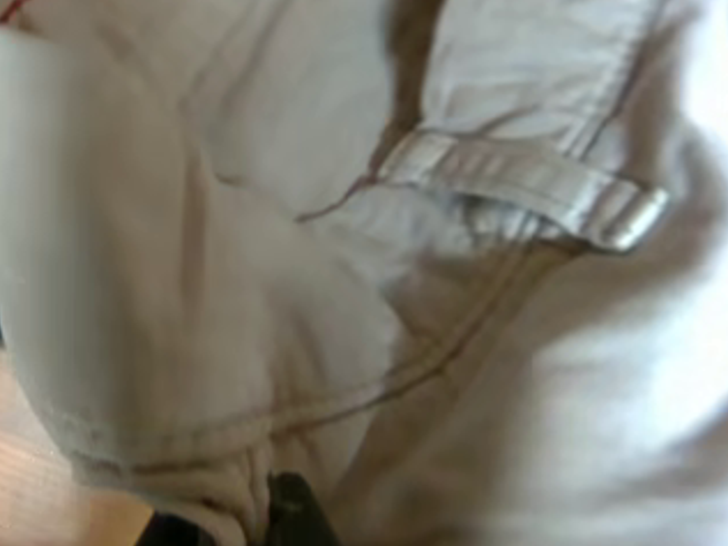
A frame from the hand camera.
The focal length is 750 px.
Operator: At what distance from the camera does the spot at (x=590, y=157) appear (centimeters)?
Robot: About 24 cm
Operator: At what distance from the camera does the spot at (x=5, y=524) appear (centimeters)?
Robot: About 34 cm
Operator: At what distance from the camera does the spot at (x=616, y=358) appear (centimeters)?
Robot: About 25 cm
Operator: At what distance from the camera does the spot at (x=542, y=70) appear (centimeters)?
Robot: About 23 cm
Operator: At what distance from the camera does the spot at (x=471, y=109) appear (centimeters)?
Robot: About 23 cm
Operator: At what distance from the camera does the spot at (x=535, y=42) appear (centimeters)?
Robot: About 22 cm
